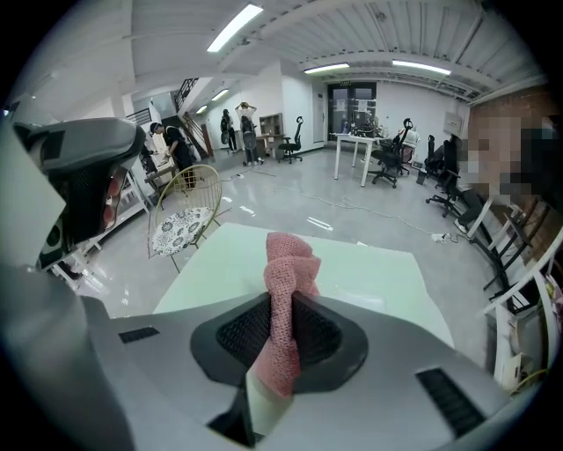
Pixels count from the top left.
depth at point (347,237) (m) = 1.14
point (258,212) distance from viewpoint (m) = 1.56
which farther point (275,175) vs point (260,110) = point (260,110)
point (350,199) camera distance (m) = 1.62
point (164,214) camera distance (m) = 1.78
measured distance point (347,237) to point (275,175) (m) = 1.89
point (303,225) depth value (m) = 1.32
